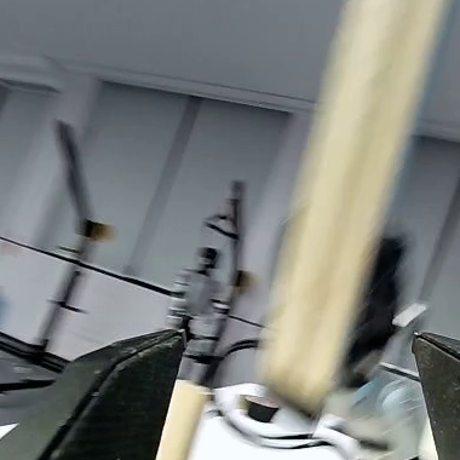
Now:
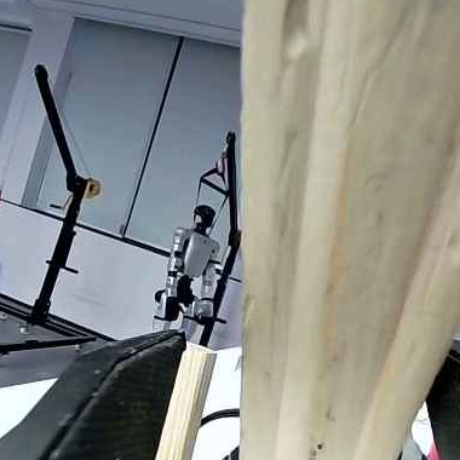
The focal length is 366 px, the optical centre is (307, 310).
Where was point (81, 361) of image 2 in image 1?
on the gripper
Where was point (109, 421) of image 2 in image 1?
on the gripper
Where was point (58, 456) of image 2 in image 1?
on the gripper
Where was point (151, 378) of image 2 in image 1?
on the gripper
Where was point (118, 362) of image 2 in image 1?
on the gripper
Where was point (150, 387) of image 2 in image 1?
on the gripper
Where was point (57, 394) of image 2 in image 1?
on the gripper
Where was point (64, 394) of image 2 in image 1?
on the gripper
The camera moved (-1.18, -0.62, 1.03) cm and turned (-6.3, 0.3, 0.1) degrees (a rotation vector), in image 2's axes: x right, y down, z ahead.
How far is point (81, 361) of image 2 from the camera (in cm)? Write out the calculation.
In image 1: it moves with the camera, so can't triangulate
Depth: about 7.0 cm
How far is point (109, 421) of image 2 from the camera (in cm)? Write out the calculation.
In image 1: it moves with the camera, so can't triangulate
Depth: about 6.5 cm
